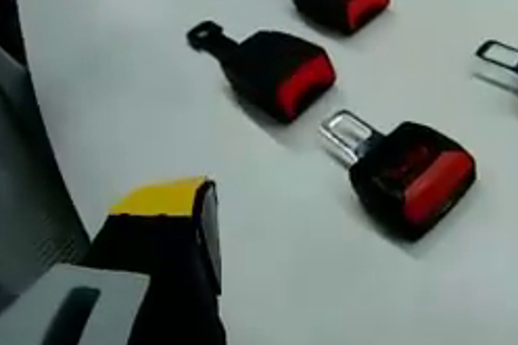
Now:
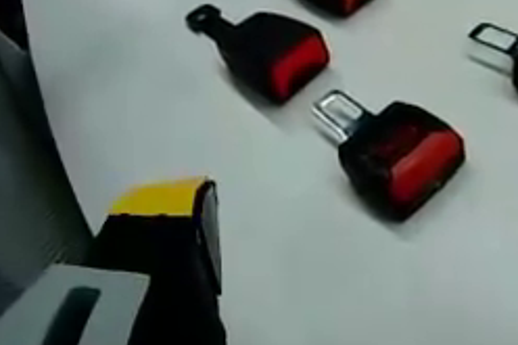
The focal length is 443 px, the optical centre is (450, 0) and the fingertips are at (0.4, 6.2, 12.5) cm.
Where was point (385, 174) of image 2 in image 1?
[398, 196]
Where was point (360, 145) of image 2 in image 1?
[372, 167]
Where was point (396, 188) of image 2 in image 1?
[409, 210]
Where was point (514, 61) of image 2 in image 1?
out of view
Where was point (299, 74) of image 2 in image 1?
[305, 93]
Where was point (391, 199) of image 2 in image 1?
[404, 220]
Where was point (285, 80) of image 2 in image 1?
[290, 100]
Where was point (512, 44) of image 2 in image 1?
out of view
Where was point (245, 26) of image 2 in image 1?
[248, 44]
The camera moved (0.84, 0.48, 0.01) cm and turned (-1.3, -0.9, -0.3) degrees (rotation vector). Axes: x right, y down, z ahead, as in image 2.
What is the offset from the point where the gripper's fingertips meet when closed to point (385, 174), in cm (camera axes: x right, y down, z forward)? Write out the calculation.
Same point in image 1: (398, 196)
Lens distortion: large, but it has little effect on this depth
With the camera's turn undone = (398, 196) rotated by (1.3, 0.9, 0.3) degrees = (405, 184)
Disparity in x = 405 - 385 = 20 px
Pixels from centre = 405 - 450 = -45 px
Depth = (focal length * move right - pixels from centre * move ahead) / disparity = (443 * 0.84 - (-45) * 0.01) / 20 = (372.12 - (-0.45)) / 20 = 372.57 / 20 = 18.6 cm
Right of the camera ~ -2.9 cm
Down from the camera ~ 7.8 cm
Offset = (right, down, depth) - fingertips = (-2.9, 7.8, 18.6) - (0.4, 6.2, 12.5) = (-3.3, 1.6, 6.1) cm
Is that point where the fingertips would close? no
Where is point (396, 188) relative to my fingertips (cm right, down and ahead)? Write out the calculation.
Same point in image 1: (409, 210)
Lens distortion: large, but it has little effect on this depth
With the camera's turn undone = (409, 210) rotated by (1.3, 0.9, 0.3) degrees = (415, 197)
Disparity in x = 415 - 396 = 19 px
Pixels from centre = 415 - 450 = -35 px
Depth = (focal length * move right - pixels from centre * move ahead) / disparity = (443 * 0.84 - (-35) * 0.01) / 19 = (372.12 - (-0.35)) / 19 = 372.47 / 19 = 19.6 cm
Right of the camera ~ -2.6 cm
Down from the camera ~ 9.0 cm
Offset = (right, down, depth) - fingertips = (-2.6, 9.0, 19.6) - (0.4, 6.2, 12.5) = (-3.0, 2.8, 7.1) cm
Is that point where the fingertips would close? no
